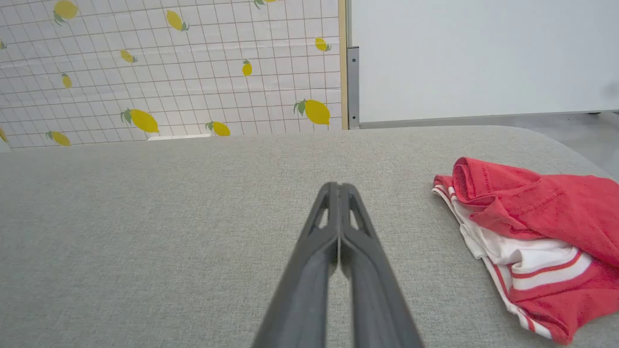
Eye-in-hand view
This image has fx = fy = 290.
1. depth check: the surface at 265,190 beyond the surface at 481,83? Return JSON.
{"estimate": false}
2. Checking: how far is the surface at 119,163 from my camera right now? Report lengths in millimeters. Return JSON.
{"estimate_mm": 425}
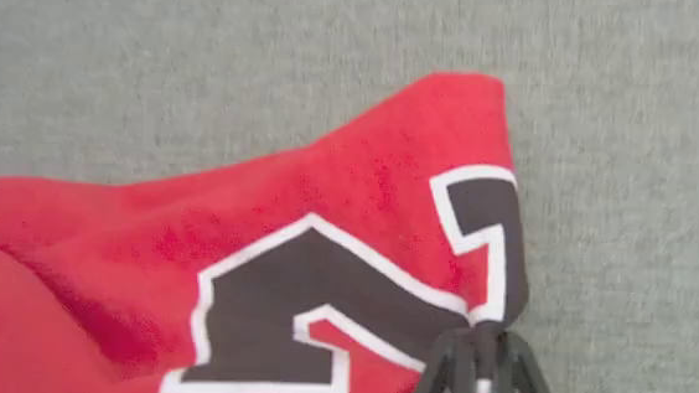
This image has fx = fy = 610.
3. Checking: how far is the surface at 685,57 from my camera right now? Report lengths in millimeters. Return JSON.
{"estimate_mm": 135}
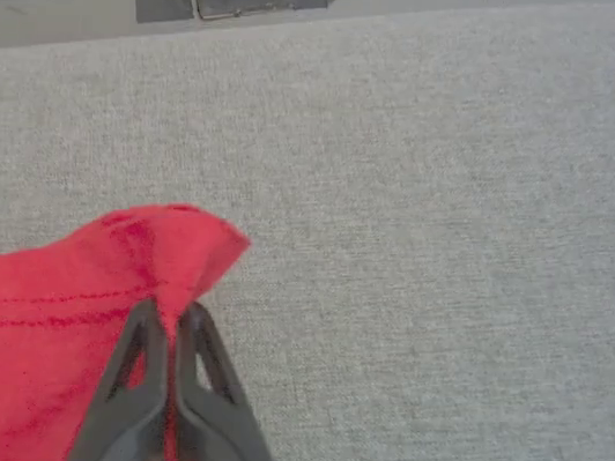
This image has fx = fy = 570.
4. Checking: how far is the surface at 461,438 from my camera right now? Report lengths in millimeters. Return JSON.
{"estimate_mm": 167}
